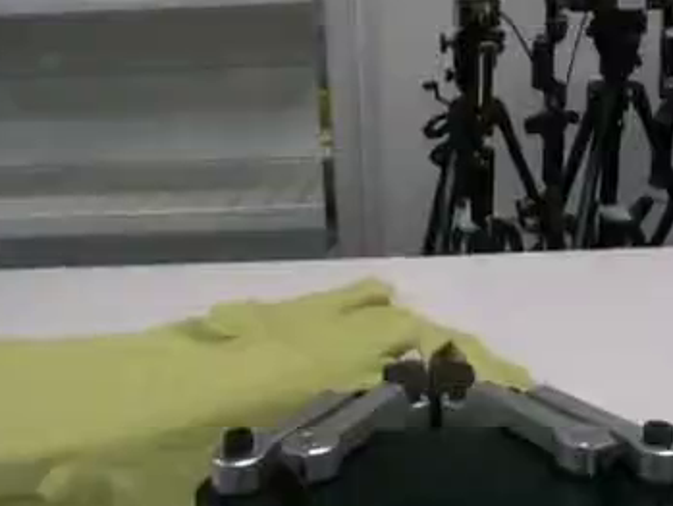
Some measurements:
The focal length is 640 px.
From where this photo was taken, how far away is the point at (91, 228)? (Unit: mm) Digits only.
1126
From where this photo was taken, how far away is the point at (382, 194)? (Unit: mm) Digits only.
1583
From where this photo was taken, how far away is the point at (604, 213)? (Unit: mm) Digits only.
1174
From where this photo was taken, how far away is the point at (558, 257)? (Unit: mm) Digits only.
620
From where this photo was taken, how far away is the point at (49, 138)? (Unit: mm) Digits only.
1486
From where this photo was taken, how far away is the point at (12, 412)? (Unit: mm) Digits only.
407
